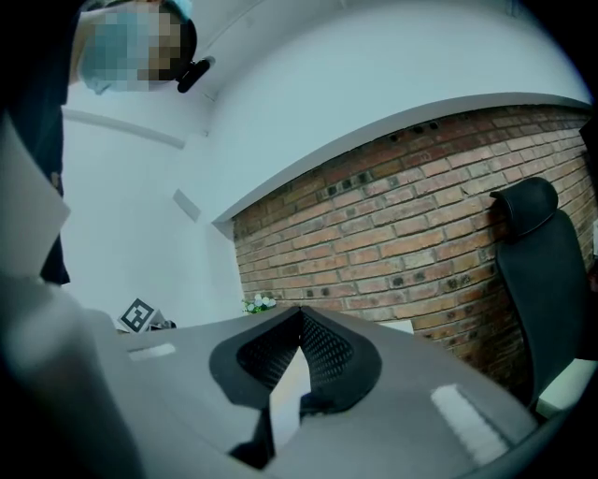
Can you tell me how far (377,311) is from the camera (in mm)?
458

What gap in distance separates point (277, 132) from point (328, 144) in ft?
0.899

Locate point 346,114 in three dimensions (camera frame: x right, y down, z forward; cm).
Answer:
(16.0, -42.7, 39.4)

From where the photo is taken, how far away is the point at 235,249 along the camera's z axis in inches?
36.22

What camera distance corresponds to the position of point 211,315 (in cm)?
69.1

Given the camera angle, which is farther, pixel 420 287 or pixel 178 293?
pixel 178 293

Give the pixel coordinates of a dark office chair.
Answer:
[533,253]

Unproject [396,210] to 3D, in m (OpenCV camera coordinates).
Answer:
(0.342, -0.094, 0.444)

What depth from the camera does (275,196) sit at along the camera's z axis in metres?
0.741

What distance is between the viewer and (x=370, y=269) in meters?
0.484

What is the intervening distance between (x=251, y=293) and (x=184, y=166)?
3.323ft

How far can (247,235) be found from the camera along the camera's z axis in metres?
0.858

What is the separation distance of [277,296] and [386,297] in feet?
1.706

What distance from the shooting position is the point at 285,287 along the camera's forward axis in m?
0.685

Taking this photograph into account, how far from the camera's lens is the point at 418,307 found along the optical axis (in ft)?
1.252

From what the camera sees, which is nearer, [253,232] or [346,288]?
[346,288]

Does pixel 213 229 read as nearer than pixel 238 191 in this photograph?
No

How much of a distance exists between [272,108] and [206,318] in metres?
1.214
